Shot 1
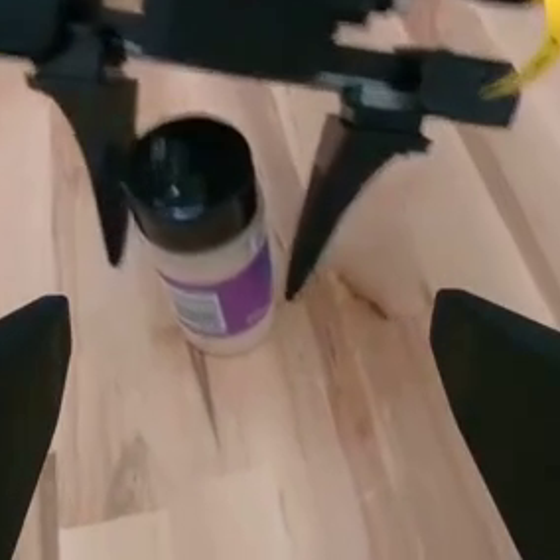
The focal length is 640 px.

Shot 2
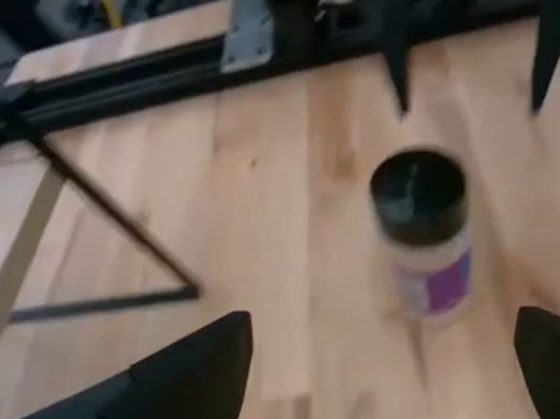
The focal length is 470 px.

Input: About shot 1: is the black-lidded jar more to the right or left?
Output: Left.
